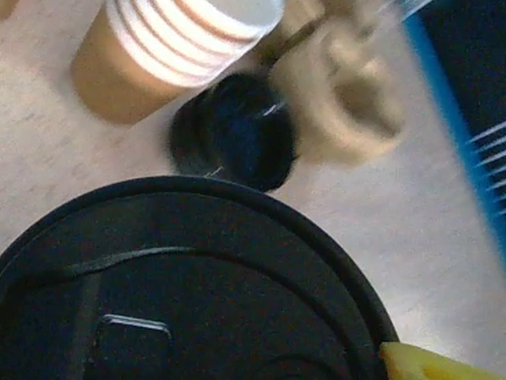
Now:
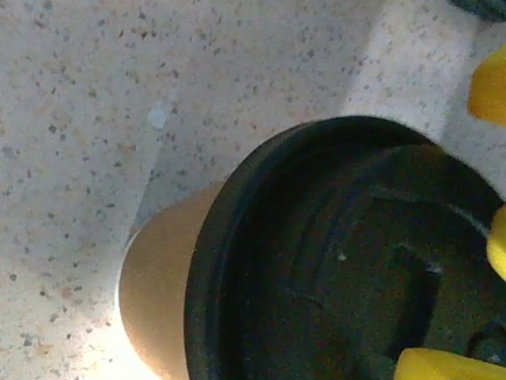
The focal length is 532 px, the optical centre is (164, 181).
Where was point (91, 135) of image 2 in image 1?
out of view
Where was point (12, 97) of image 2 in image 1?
out of view
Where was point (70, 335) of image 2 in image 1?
out of view
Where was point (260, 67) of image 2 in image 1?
hidden
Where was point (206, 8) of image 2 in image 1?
[5, 215]
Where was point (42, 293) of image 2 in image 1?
out of view
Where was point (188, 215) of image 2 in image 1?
out of view
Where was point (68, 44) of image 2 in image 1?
out of view
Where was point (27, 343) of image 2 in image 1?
out of view
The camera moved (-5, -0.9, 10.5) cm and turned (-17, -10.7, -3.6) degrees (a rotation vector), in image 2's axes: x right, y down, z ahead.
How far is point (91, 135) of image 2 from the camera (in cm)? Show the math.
Match in image 1: out of view, so can't triangulate
Depth ≈ 18.9 cm
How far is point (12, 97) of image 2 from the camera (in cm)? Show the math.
Match in image 1: out of view, so can't triangulate
Depth ≈ 17.9 cm
